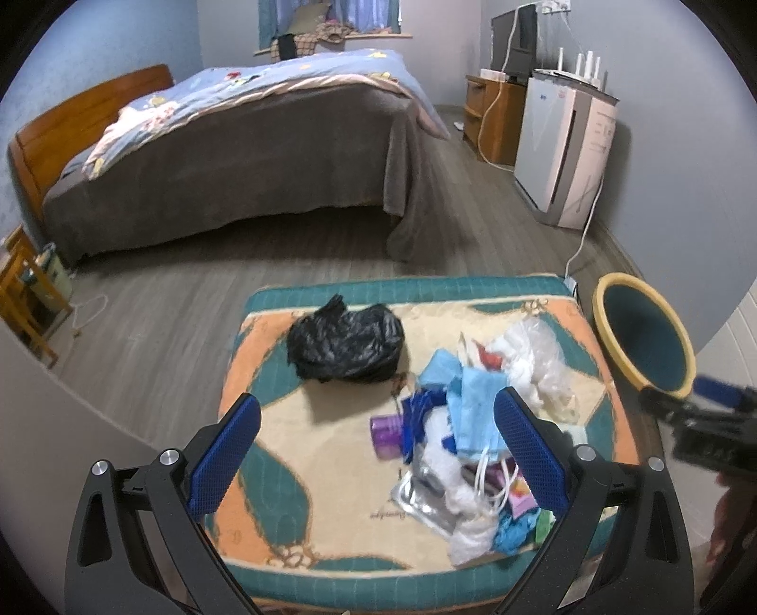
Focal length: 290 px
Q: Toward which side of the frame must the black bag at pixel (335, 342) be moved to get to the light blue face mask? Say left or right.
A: right
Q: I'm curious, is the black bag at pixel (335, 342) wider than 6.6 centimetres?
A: yes
